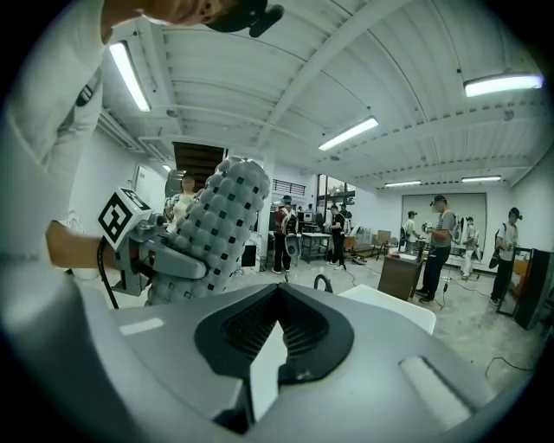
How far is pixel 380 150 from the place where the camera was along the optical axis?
7.324 ft

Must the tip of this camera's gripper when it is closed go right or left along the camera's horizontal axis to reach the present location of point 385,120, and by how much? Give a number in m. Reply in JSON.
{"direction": "right", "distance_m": 1.684}

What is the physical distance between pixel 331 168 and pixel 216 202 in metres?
4.271

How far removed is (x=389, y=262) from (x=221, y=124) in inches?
142.00

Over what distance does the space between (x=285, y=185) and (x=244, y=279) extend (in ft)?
13.245

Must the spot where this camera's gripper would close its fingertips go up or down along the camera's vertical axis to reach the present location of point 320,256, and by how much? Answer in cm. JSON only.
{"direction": "down", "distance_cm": 107.3}

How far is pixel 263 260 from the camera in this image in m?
2.614

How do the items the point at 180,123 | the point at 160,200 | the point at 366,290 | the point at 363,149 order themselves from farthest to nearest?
the point at 160,200, the point at 363,149, the point at 180,123, the point at 366,290

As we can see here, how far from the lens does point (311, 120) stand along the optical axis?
6.191 feet

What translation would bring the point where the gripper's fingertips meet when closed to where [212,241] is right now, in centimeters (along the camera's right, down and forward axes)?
(-8.5, -2.2, 6.1)

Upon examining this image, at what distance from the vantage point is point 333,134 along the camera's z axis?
2.152 metres

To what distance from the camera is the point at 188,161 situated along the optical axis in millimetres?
2818

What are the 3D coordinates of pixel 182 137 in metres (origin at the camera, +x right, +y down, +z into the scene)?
(-1.988, -1.687, 2.054)

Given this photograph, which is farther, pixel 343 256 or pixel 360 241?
pixel 360 241

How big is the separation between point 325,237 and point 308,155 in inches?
87.82

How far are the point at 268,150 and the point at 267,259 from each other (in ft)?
8.280

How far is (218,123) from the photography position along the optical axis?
2051 millimetres

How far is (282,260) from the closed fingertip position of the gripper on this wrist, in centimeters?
257.1

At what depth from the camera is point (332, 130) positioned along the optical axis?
2.032 m

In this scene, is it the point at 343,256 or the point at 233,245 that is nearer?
the point at 233,245

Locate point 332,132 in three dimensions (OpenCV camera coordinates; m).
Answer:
(1.014, -1.637, 2.107)

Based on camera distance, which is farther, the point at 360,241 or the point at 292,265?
the point at 360,241

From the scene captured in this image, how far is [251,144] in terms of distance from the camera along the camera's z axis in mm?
2757

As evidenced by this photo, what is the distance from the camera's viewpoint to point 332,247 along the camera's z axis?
3.621 metres

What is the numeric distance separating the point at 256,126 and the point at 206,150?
1475 millimetres

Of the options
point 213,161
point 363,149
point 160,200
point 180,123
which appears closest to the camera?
point 180,123

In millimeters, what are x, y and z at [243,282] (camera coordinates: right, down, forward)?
(-594, 1061, 2025)
